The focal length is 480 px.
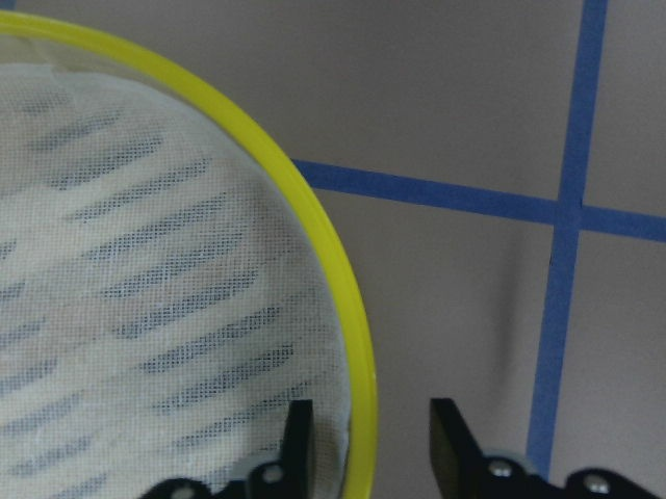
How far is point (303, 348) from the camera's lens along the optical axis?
168 millimetres

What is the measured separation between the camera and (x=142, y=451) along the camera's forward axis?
165 millimetres

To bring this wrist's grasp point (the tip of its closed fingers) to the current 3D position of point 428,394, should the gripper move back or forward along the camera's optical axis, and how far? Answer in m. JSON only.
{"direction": "forward", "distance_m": 0.023}

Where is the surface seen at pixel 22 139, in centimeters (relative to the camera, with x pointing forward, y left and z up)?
(16.6, 11.0, 3.7)

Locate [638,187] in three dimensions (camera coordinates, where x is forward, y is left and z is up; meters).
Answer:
(0.187, -0.117, 0.023)

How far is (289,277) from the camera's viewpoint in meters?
0.169

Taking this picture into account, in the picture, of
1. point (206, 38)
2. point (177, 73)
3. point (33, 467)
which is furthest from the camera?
point (206, 38)

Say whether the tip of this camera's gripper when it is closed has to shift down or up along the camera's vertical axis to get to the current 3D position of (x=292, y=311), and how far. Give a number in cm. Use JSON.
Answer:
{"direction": "up", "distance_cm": 3.7}

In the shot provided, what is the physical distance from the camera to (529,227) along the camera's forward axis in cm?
18.6

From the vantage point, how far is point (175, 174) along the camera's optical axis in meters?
0.169

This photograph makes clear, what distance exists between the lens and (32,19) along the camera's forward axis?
0.136 meters

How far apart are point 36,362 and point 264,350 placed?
7.9 cm

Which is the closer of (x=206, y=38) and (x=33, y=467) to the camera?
(x=33, y=467)

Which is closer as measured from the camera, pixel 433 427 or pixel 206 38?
pixel 433 427

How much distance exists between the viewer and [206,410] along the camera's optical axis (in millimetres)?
166

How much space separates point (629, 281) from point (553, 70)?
0.288 feet

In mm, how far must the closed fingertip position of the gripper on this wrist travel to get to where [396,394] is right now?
25

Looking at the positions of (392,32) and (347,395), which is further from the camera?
(392,32)

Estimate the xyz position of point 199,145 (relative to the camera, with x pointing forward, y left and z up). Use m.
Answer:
(0.168, 0.049, 0.035)

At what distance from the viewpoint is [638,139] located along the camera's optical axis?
0.188 metres

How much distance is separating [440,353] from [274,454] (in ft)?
0.231

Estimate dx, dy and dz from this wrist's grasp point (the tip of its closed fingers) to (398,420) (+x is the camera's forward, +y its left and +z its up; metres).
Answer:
(0.022, -0.011, -0.006)

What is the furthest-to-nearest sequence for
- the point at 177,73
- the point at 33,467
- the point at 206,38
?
1. the point at 206,38
2. the point at 33,467
3. the point at 177,73

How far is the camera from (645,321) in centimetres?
18.5

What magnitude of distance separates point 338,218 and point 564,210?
88 mm

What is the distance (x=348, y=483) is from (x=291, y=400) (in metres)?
0.033

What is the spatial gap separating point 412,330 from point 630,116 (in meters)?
0.120
